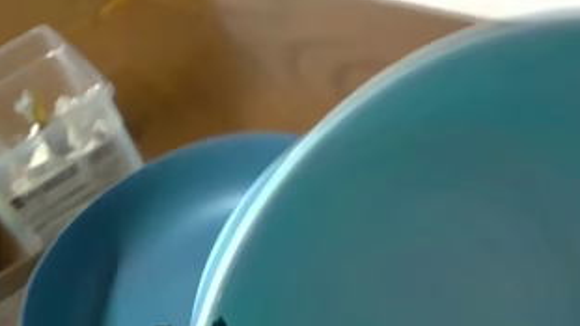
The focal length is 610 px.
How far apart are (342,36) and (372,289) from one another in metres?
0.48

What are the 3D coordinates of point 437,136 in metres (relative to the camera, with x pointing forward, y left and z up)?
(0.125, -0.028, 0.005)

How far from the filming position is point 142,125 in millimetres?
589

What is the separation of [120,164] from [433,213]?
35.6 cm

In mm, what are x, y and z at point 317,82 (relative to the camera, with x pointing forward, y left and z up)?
(534, -22, 69)

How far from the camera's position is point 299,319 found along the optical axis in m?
0.12

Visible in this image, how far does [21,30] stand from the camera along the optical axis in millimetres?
957

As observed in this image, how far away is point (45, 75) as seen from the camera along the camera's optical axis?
0.68m

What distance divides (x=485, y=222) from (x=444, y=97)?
31 mm

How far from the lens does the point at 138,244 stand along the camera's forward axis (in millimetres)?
406

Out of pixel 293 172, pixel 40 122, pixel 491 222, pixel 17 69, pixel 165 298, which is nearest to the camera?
pixel 293 172

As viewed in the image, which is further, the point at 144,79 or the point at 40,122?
the point at 144,79

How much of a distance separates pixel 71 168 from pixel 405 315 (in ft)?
1.15

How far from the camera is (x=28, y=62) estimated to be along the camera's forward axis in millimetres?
663

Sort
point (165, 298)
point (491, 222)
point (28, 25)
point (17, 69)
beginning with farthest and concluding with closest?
point (28, 25), point (17, 69), point (165, 298), point (491, 222)

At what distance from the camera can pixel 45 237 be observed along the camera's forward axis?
0.44 m

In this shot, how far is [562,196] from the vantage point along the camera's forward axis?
136 millimetres

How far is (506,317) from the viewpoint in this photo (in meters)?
0.14

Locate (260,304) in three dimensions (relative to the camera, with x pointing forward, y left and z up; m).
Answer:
(0.117, 0.006, -0.027)

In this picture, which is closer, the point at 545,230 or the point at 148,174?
the point at 545,230

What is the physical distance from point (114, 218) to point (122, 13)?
2.081ft

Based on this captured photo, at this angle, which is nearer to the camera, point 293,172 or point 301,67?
point 293,172
